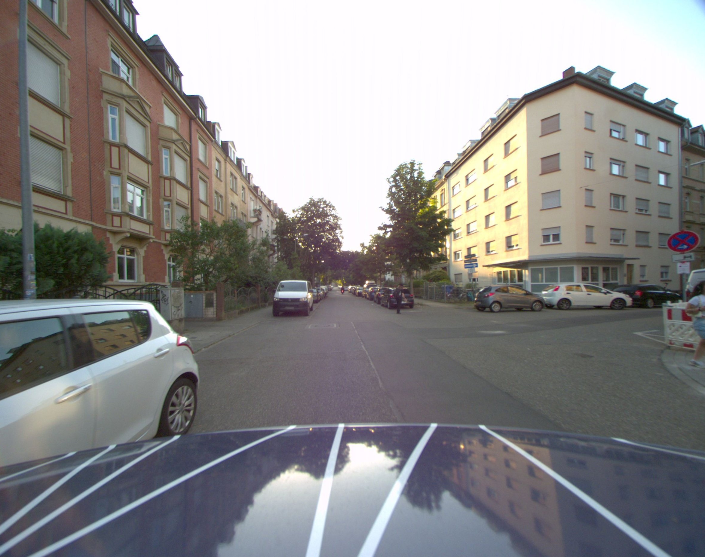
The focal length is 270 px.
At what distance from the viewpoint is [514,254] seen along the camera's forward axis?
81.0 ft

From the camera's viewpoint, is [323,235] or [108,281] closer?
[108,281]

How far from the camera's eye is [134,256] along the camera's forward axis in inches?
604

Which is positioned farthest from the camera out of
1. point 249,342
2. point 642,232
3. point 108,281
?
point 642,232

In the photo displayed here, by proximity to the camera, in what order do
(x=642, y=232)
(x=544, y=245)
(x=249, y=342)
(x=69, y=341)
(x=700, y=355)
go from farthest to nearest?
(x=642, y=232) > (x=544, y=245) > (x=249, y=342) > (x=700, y=355) > (x=69, y=341)

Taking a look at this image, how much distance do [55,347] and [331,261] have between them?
1493 inches

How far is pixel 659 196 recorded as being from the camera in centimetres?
2588

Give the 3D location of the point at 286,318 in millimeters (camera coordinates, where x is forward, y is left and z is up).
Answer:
(14583, 3612, -2143)

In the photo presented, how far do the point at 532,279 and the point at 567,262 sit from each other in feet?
8.26

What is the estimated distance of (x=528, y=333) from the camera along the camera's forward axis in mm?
9153

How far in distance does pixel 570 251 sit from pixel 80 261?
2679cm

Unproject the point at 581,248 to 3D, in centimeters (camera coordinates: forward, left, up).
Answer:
(2098, -1686, 222)

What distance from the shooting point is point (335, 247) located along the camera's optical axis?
3873cm

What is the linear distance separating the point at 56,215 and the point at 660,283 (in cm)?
4249

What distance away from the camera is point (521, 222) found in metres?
23.7

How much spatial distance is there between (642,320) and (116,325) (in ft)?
55.0

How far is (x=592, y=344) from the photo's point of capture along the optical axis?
25.5 feet

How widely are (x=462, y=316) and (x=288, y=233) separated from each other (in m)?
32.6

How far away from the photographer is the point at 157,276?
16.9 m

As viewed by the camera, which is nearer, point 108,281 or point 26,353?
point 26,353

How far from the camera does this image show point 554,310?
55.8 feet

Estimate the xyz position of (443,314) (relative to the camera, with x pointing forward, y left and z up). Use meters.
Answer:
(15.35, -5.01, -2.02)

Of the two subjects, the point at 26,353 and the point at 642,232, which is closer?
the point at 26,353
